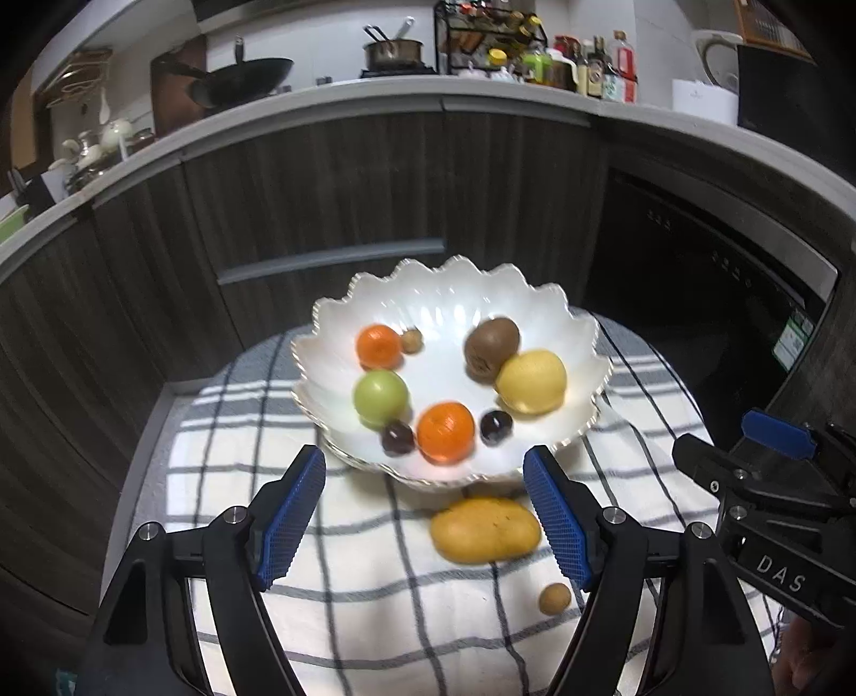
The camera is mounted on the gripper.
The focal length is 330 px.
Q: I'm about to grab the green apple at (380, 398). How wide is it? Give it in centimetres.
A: Roughly 4.7cm.
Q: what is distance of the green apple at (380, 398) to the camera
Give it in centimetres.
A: Its depth is about 26.0cm.
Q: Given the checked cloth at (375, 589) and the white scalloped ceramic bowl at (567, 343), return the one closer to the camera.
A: Looks like the checked cloth.
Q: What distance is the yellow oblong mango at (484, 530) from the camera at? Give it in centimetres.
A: I'd estimate 19.1cm.
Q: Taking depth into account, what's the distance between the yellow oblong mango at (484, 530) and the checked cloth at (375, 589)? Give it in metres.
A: 0.088m
